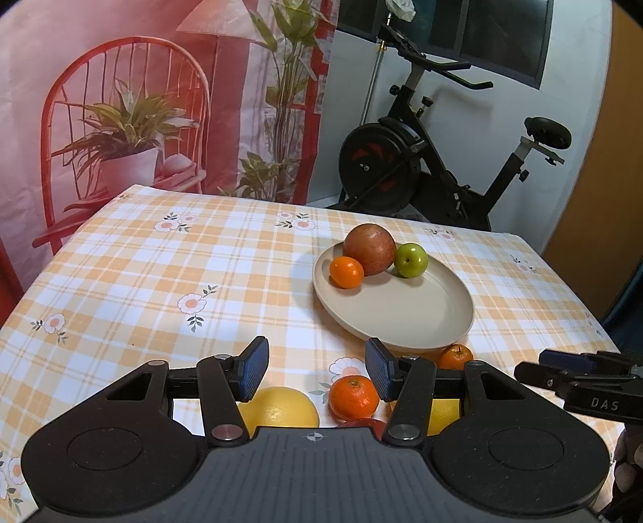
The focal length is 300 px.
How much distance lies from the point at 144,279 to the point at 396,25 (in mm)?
1884

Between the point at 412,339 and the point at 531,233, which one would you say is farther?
the point at 531,233

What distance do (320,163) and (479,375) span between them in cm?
161.6

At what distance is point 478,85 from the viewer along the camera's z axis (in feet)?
3.461

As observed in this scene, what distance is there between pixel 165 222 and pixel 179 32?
0.422m

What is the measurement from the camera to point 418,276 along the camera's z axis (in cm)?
37.4

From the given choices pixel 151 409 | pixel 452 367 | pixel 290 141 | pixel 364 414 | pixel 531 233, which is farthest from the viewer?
pixel 531 233

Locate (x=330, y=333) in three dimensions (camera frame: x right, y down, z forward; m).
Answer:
(0.015, 0.062, 0.299)

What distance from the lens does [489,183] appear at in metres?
1.258

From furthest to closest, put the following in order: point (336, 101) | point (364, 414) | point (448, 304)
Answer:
point (336, 101), point (448, 304), point (364, 414)

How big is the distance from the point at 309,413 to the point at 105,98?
1.986 feet

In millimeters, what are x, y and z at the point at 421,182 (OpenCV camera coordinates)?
(492, -416, 1293)

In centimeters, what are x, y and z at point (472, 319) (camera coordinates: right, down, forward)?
(17.5, 5.2, 29.9)

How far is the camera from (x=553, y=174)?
1.016 meters

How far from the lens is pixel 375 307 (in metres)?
0.333

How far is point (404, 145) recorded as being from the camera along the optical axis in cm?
123.3

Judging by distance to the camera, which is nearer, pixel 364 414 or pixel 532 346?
pixel 364 414

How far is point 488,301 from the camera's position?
0.379 meters

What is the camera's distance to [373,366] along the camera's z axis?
126 mm

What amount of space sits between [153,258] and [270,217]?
0.199 m

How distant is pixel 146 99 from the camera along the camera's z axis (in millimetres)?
464
